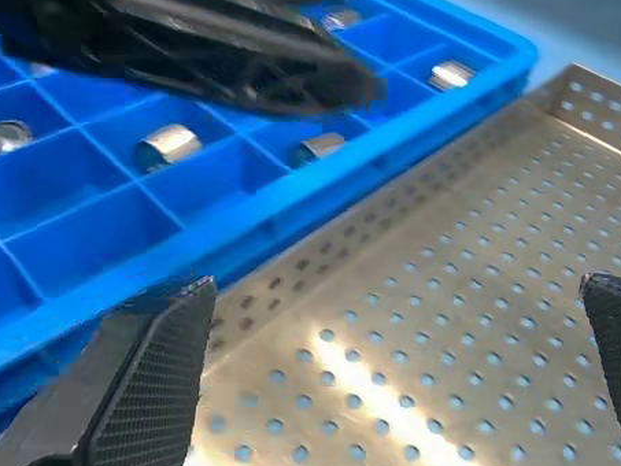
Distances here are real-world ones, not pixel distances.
The segment joining pixel (562,102) and pixel (437,40) has a length of 4 inches.
In this image, the depth of pixel (77,172) is roughly 11 inches.
The camera is separated from pixel (373,295) by 11 inches.
The scene depth at pixel (416,417) is 9 inches.
From pixel (211,422) to pixel (416,417) it is 3 inches.
